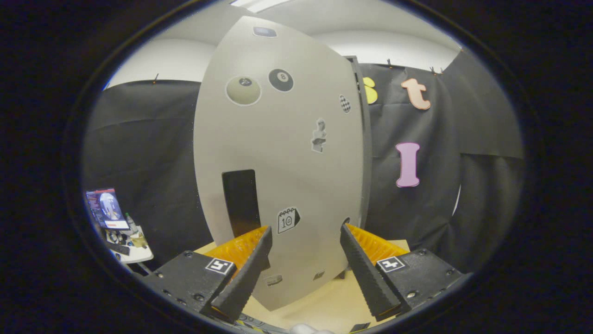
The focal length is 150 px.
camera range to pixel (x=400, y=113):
0.71 metres.
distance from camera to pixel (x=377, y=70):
0.71 metres.
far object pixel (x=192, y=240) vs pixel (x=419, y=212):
Pixel (x=192, y=240).
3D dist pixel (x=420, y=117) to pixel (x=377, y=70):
0.48 metres.
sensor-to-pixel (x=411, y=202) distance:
0.74 metres.
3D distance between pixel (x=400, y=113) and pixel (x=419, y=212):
0.75 metres.
